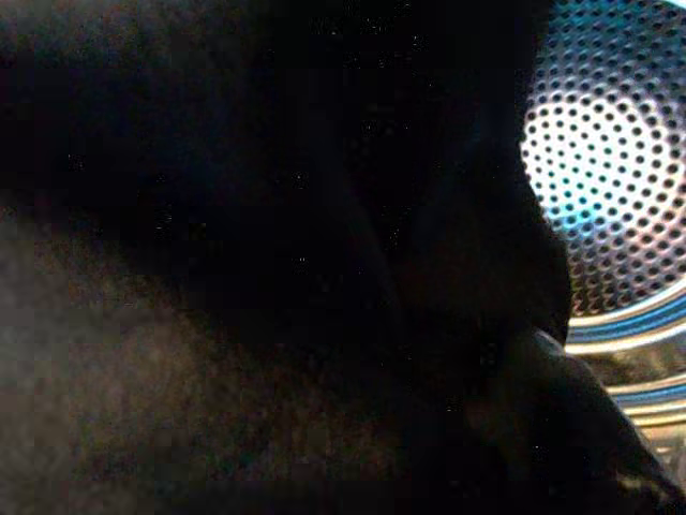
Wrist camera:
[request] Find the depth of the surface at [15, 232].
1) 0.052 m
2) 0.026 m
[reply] 1)
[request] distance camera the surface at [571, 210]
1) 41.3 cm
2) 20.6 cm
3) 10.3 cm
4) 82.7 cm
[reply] 1)
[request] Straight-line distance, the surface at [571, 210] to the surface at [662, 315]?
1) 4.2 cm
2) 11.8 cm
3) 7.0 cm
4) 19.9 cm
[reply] 2)
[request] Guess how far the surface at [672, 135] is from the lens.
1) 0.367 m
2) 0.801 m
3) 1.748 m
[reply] 1)
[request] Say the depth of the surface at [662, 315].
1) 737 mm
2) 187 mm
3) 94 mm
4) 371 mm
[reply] 4)
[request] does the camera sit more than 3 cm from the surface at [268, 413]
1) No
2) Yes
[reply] 2)
